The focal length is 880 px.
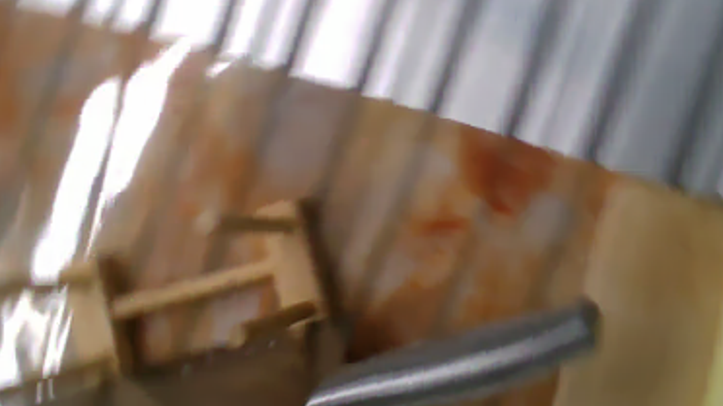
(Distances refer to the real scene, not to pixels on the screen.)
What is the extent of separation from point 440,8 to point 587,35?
0.248ft

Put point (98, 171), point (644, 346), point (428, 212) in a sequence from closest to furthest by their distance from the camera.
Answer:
point (644, 346) → point (428, 212) → point (98, 171)

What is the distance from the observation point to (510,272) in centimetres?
42.7

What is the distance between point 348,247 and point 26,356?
0.173 metres

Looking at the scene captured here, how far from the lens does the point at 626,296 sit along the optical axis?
415mm

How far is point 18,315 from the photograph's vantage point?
18.15 inches

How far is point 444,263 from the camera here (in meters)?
0.432

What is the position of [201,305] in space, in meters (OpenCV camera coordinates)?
(-0.080, 0.052, 0.447)

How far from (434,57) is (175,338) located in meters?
0.193

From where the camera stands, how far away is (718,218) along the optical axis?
0.411m

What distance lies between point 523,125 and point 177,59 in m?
0.182

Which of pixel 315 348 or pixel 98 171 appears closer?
pixel 315 348

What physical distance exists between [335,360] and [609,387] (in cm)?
13.1

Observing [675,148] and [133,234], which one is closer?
[675,148]

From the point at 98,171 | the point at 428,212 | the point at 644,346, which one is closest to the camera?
the point at 644,346

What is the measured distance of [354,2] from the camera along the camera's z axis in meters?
0.453

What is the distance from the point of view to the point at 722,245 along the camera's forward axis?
409 millimetres

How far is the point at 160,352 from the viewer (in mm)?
449

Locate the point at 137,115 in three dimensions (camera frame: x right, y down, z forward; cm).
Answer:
(-11.6, -4.5, 46.4)

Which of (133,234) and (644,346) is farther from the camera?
(133,234)

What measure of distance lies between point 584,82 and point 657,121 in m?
0.041

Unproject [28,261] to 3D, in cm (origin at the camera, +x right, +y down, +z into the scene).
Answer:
(-17.1, 3.0, 46.4)

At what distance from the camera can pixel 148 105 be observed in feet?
1.520
